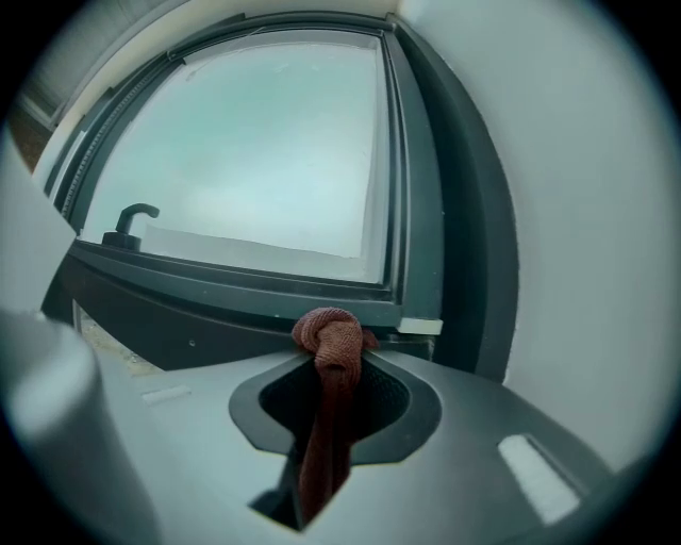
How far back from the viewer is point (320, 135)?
0.669 ft

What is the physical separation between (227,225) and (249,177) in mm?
73

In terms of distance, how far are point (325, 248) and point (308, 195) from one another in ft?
0.241

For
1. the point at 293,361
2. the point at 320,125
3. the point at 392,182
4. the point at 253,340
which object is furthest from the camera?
the point at 320,125

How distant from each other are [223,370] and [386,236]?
0.147 m

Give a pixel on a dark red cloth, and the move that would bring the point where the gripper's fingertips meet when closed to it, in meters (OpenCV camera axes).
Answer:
[333,332], offset (0.003, -0.015, -0.016)

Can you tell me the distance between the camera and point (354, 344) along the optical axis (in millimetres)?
86

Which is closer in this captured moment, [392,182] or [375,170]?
[392,182]

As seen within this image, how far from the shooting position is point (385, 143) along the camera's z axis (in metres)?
0.165

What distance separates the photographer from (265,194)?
18.6cm

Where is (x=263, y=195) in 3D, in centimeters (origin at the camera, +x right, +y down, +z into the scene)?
(-9.9, -9.4, 18.6)

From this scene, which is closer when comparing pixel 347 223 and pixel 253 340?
pixel 253 340

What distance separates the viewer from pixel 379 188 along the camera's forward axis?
18.1 cm

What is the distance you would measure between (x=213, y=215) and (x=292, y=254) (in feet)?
0.407

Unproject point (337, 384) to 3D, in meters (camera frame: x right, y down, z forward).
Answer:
(-0.002, 0.068, 0.081)

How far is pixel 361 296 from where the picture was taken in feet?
0.389

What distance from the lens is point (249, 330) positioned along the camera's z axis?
0.102 meters

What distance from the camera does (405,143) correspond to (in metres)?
0.116
